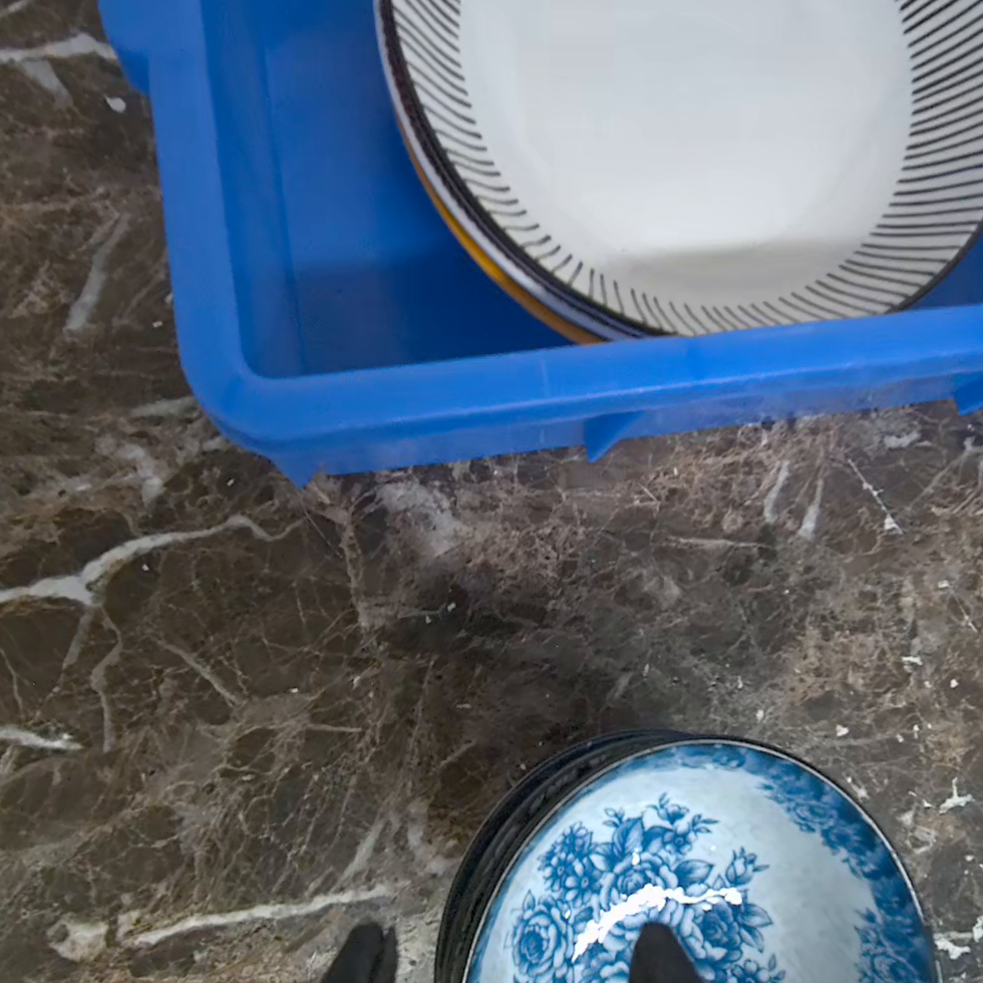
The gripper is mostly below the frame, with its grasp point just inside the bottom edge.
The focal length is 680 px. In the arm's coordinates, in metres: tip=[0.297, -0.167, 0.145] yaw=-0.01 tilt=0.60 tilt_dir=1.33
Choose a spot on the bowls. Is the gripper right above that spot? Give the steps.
Bowls: pixel (754, 919)
Spot straight below the gripper: (440, 789)
Offset right in the picture ~ 0.085 m
Offset up in the picture ~ -0.027 m
Picture right, in the arm's axes = (cos(yaw), sin(yaw)) = (cos(-0.01), sin(-0.01)) = (1.000, -0.010)
Picture up, in the arm's axes = (-sin(yaw), cos(yaw)) = (0.010, 1.000)
Move = offset right * picture right + offset up * picture up = 0.085 * (1.000, -0.010) + (-0.027) * (0.010, 1.000) = (0.085, -0.028) m
Goal = tip + move = (0.297, -0.167) + (0.085, -0.028) = (0.382, -0.195) m
Length of the move = sqrt(0.085**2 + (-0.028)**2) = 0.089 m
Lined up (within 0.02 m)? 0.089 >= 0.02, so no
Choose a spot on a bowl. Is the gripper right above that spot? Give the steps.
Bowl: pixel (837, 971)
Spot straight below the gripper: (440, 789)
Offset right in the picture ~ 0.099 m
Offset up in the picture ~ -0.035 m
Picture right, in the arm's axes = (cos(yaw), sin(yaw)) = (cos(-0.01), sin(-0.01)) = (1.000, -0.010)
Picture up, in the arm's axes = (-sin(yaw), cos(yaw)) = (0.010, 1.000)
Move = offset right * picture right + offset up * picture up = 0.099 * (1.000, -0.010) + (-0.035) * (0.010, 1.000) = (0.099, -0.036) m
Goal = tip + move = (0.297, -0.167) + (0.099, -0.036) = (0.396, -0.203) m
Length of the move = sqrt(0.099**2 + (-0.036)**2) = 0.105 m
Lined up (within 0.02 m)? 0.105 >= 0.02, so no
